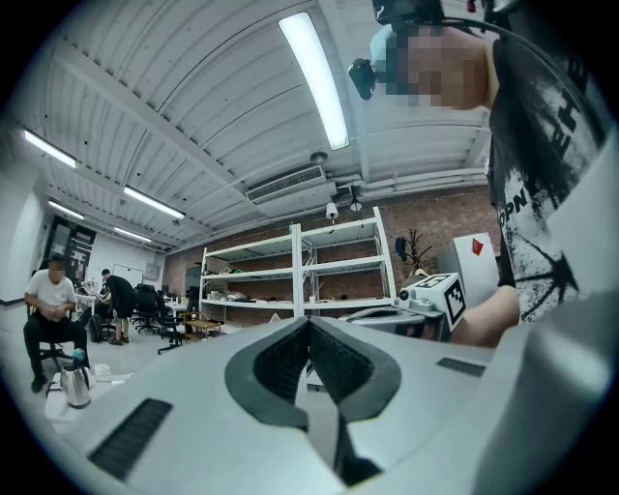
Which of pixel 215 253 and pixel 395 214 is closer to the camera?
pixel 395 214

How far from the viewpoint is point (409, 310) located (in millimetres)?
185

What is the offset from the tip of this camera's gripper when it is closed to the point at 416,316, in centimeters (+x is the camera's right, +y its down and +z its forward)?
(13.9, 4.2, 5.0)

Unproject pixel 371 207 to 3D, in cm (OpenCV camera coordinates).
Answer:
(105.3, -65.0, 224.1)

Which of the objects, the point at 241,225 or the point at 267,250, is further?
the point at 241,225

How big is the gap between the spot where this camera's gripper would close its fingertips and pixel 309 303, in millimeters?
1686

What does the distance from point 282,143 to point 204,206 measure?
7.311 feet

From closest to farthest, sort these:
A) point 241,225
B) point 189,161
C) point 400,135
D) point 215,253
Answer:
point 400,135
point 189,161
point 215,253
point 241,225

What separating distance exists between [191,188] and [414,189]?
374.7 cm

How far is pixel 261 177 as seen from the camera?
2169 millimetres

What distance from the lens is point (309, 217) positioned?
2.63 m

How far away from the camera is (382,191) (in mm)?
1968

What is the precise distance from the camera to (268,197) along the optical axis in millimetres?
2306

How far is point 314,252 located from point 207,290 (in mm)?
2290

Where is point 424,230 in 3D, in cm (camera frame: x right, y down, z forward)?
(177.0, -24.8, 187.2)

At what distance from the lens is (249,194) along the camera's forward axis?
7.186ft

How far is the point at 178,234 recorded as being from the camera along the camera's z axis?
3.85 m

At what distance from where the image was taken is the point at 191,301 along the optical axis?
6.926 ft

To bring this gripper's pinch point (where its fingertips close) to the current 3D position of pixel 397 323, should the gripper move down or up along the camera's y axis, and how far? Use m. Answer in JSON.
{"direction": "down", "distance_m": 0.044}

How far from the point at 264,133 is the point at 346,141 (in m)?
0.98

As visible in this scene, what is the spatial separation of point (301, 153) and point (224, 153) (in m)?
1.06

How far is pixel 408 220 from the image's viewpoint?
1984 mm

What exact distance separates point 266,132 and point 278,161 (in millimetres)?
387

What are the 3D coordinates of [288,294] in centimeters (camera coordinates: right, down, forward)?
(-31.9, 79.8, 236.0)

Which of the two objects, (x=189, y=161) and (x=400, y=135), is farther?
(x=189, y=161)

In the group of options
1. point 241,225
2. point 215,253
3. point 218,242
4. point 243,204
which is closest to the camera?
point 215,253

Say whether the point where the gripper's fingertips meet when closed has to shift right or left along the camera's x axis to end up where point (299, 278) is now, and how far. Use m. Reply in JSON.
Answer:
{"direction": "left", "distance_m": 0.105}
